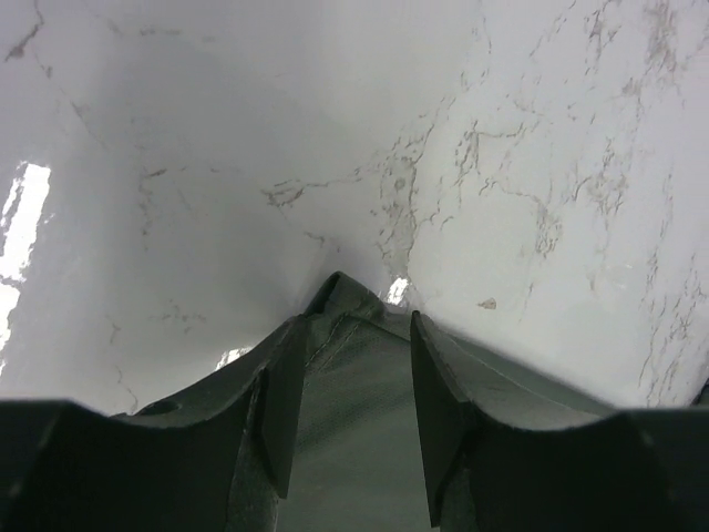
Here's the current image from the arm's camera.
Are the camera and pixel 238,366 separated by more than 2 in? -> Yep
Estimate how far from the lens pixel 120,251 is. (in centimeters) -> 12.0 cm
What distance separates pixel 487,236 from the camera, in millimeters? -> 186 mm
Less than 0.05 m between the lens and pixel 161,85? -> Nope
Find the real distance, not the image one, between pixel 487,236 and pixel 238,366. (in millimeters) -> 126 mm
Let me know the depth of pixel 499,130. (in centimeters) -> 17.0 cm
